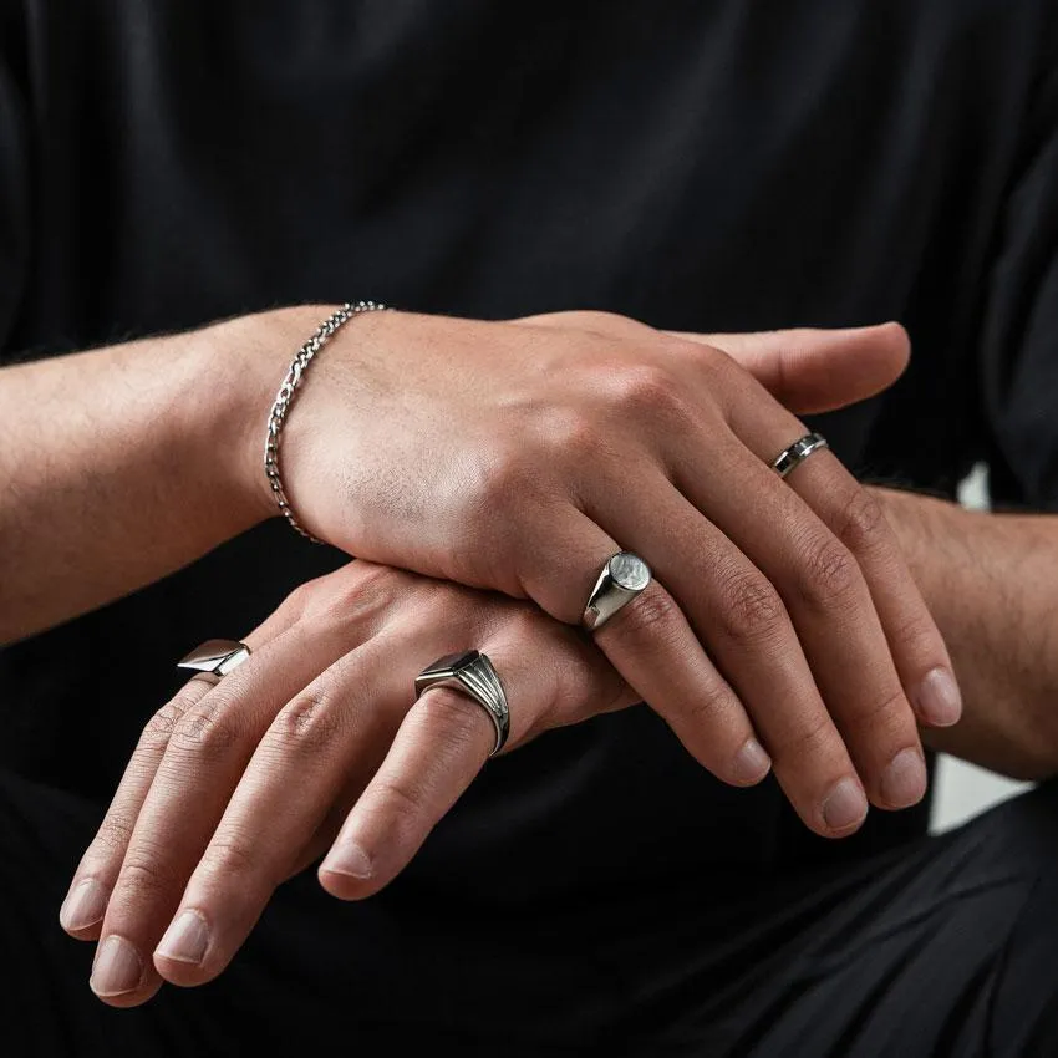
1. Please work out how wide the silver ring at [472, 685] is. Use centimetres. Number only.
2.2
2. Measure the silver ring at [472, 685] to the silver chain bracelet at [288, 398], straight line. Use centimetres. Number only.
10.5
